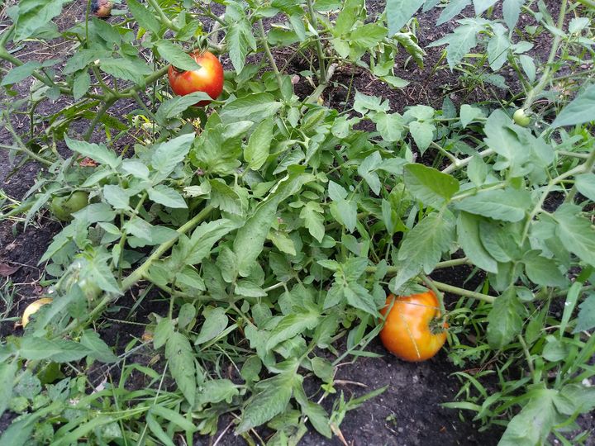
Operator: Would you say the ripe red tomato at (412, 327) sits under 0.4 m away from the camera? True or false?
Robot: false
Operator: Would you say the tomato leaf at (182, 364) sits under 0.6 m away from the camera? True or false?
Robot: false
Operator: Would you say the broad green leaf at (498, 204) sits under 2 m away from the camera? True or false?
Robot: true
